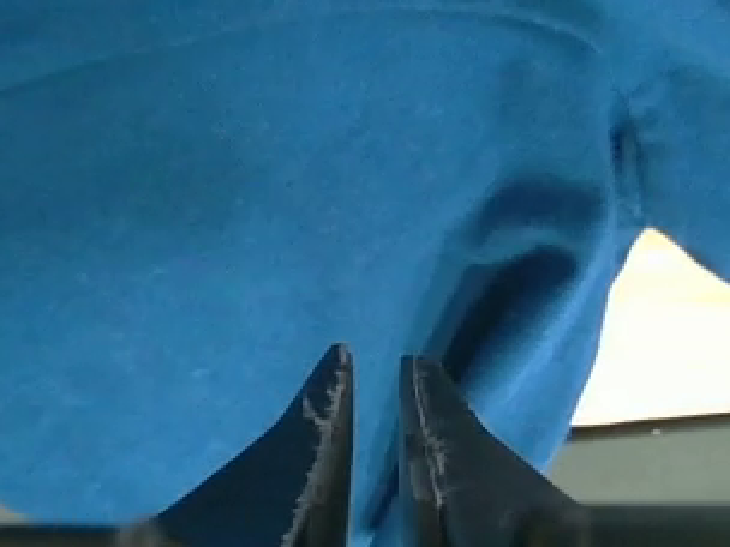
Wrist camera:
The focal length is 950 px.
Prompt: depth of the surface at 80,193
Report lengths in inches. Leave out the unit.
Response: 6.0

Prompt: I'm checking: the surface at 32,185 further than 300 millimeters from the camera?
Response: No.

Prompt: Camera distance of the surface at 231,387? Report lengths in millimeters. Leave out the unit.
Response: 192

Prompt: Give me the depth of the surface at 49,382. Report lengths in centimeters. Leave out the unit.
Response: 17.3

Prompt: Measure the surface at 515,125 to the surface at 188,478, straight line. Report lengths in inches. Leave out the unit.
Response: 4.0

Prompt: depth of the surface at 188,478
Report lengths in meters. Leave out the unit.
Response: 0.203

